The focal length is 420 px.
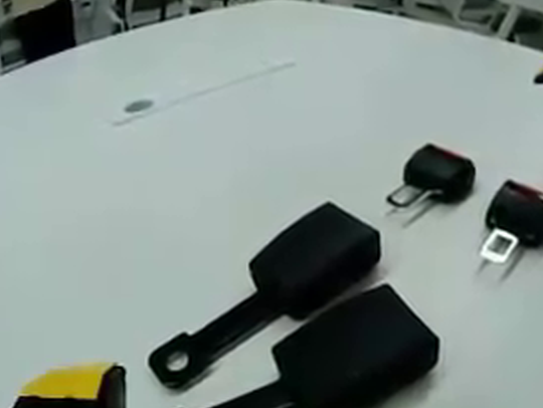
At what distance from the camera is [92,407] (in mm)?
83

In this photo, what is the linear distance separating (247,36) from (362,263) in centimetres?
60.5

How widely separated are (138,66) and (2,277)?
0.458 metres

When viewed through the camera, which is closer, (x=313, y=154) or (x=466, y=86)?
(x=313, y=154)

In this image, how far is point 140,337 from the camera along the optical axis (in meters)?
0.240

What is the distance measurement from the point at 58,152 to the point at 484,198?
1.430ft

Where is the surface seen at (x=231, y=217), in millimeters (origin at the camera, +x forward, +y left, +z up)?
(324, 31, -11)

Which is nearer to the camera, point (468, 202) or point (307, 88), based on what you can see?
point (468, 202)

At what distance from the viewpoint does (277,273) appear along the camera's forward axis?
9.59 inches

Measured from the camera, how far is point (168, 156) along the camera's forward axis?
0.405 meters

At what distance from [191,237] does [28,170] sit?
237 mm

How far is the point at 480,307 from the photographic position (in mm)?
230

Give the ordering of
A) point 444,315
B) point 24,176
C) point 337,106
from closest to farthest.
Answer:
point 444,315
point 24,176
point 337,106

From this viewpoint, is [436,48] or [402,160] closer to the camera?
[402,160]

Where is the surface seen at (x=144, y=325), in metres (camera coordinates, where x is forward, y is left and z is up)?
(0.247, 0.080, -0.075)

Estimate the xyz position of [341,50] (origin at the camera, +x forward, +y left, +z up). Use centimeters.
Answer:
(64.1, -10.7, 24.5)

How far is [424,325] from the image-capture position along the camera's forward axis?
19.5 centimetres

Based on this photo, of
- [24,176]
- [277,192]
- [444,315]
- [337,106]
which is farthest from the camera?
[337,106]

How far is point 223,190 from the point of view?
0.354m

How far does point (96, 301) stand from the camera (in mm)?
263

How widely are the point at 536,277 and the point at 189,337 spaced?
222 millimetres

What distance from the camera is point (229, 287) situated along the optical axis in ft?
0.878

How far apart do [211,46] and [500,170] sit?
0.537 m
